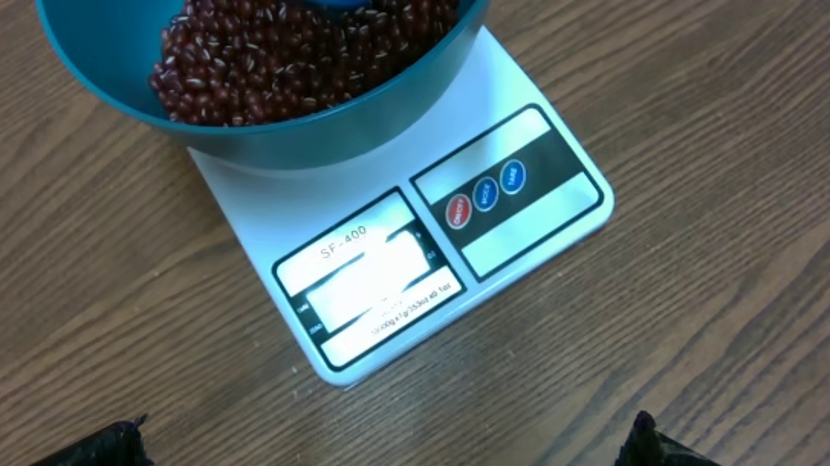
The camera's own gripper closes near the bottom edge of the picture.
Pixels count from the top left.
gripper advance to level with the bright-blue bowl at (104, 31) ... 5.6 in
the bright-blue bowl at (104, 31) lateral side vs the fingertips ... Left
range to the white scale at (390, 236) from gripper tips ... 5.2 in
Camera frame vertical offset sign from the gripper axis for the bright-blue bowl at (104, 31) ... Up
